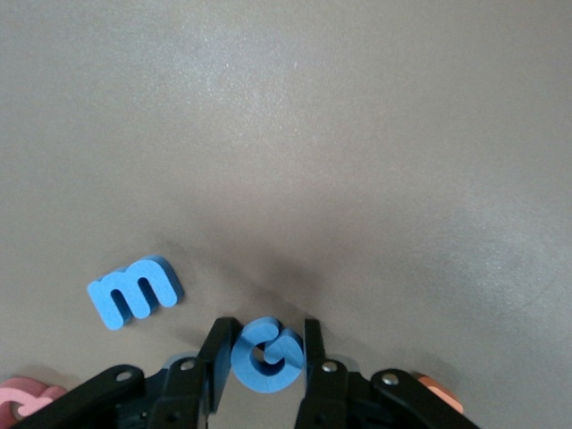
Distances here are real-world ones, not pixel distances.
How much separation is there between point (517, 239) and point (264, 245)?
0.109 m

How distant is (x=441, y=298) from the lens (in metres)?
0.152

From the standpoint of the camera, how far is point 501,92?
13.9 centimetres

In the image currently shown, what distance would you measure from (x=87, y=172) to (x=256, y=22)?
97mm

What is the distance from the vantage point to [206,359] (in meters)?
0.124

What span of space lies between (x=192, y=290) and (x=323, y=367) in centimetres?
7.1

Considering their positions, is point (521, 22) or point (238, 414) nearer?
point (521, 22)

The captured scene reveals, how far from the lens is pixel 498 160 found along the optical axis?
0.143m

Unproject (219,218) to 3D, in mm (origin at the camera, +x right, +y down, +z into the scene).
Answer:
(-30, 0, 152)

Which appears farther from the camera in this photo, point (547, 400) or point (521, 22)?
point (547, 400)

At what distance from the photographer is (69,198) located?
154 mm

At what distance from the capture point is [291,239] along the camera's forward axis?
152mm

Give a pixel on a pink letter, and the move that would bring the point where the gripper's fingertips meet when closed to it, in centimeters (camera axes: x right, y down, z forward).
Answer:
(22, 399), offset (-11.4, 2.2, -0.3)

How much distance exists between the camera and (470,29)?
136 mm

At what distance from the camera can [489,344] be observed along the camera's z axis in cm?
15.4

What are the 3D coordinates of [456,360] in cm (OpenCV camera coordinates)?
(7.6, 6.5, 15.6)

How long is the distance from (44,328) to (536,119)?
0.238 metres
